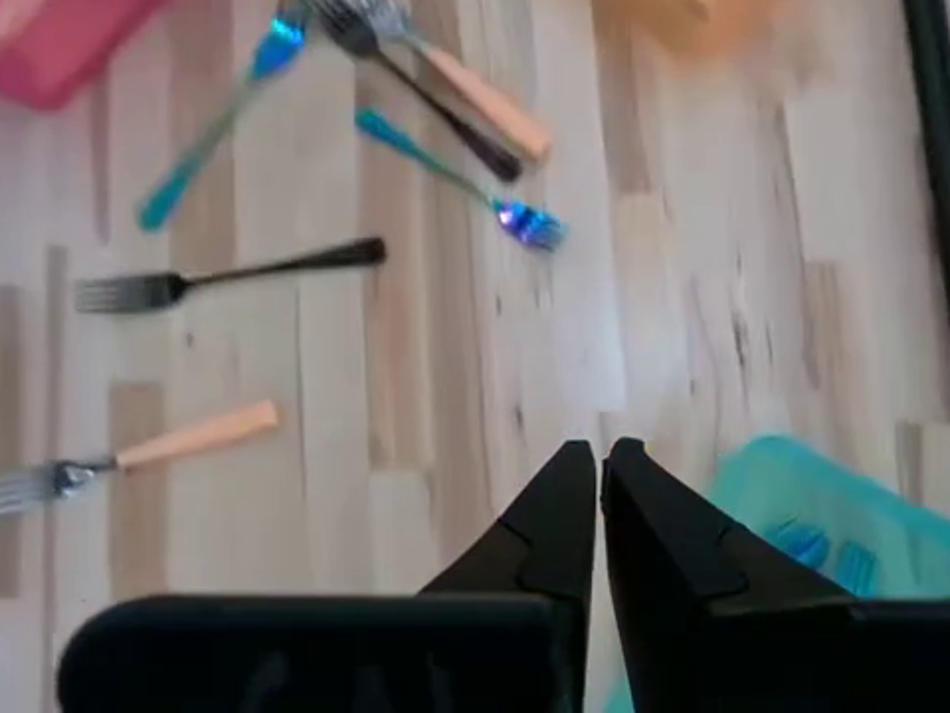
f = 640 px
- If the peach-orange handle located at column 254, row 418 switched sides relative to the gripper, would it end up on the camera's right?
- Yes
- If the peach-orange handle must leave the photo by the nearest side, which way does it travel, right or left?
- Left
